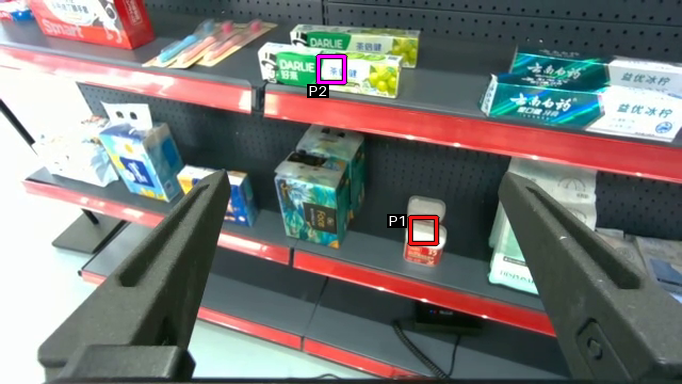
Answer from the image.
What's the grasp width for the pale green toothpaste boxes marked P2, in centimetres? 5.7
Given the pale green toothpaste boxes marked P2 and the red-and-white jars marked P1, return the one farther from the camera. red-and-white jars
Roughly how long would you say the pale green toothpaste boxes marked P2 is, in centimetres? 21.6
